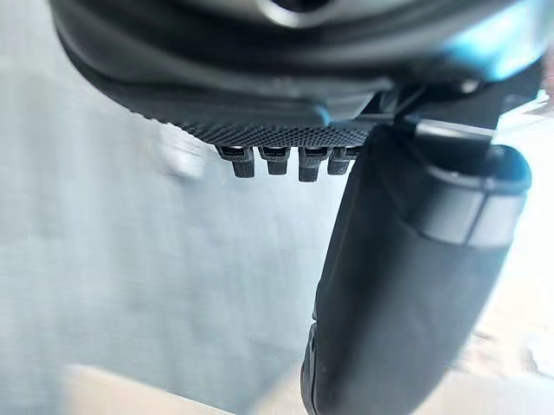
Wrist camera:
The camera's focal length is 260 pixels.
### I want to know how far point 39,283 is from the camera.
The depth is 48.4 centimeters.

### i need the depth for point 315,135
About 7.8 centimeters from the camera.

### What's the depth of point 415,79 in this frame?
4.4 centimeters.

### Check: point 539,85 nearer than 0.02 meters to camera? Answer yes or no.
No.

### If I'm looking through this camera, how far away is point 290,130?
It's roughly 7.4 centimeters from the lens.

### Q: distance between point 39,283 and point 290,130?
About 64.3 centimeters apart.

